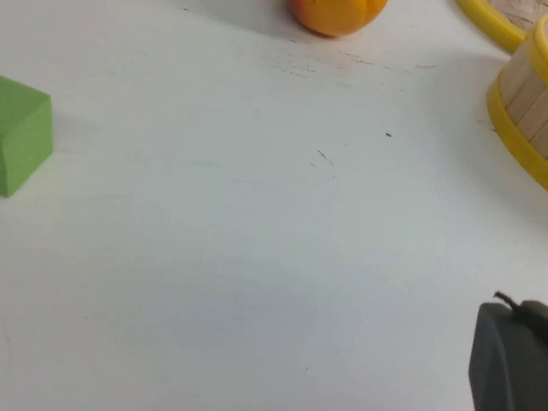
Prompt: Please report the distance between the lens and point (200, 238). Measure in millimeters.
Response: 238 mm

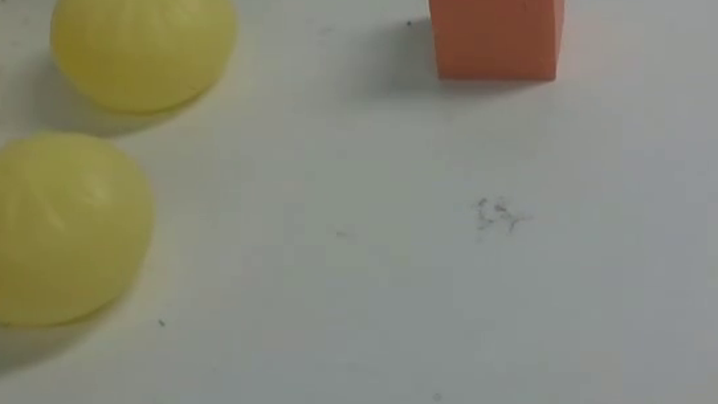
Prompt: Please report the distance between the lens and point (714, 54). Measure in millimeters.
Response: 339 mm

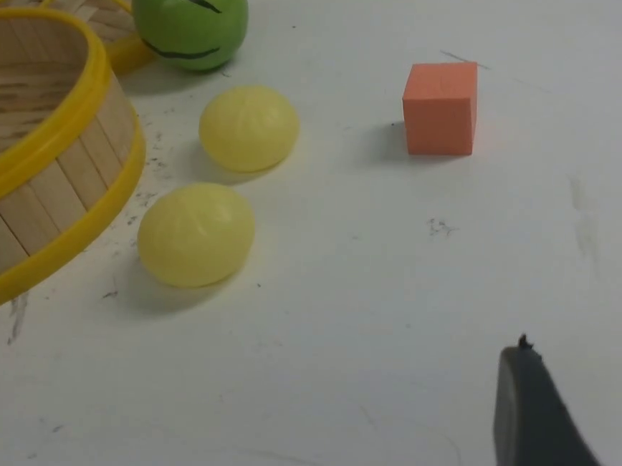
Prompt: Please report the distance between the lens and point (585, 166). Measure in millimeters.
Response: 313 mm

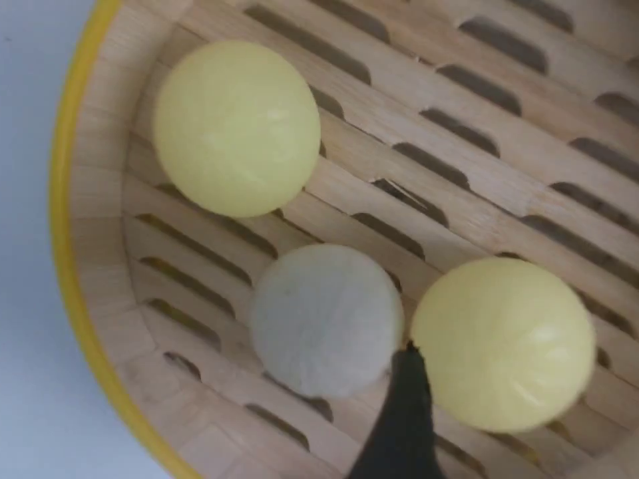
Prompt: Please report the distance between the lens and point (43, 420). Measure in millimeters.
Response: 303 mm

